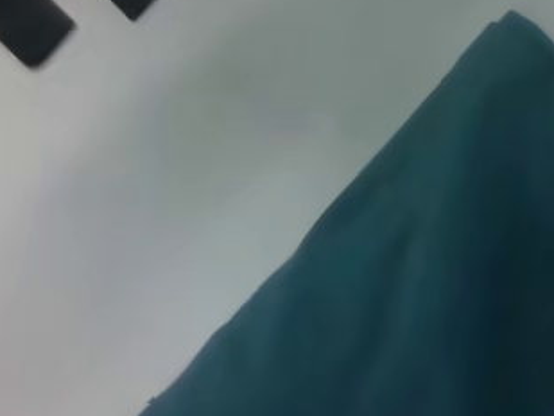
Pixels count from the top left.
Prompt: Give me the direct distance from point (212, 11) to point (307, 135).
A: 0.7 in B: 0.3 in C: 1.6 in D: 3.4 in
Response: D

Prompt: What's the distance from my viewpoint to point (212, 11)?
A: 9.1 in B: 18.3 in
Response: B

Prompt: How far off is point (151, 296) from whoever took this picture?
A: 5.9 in B: 16.2 in C: 9.8 in D: 26.8 in
Response: B

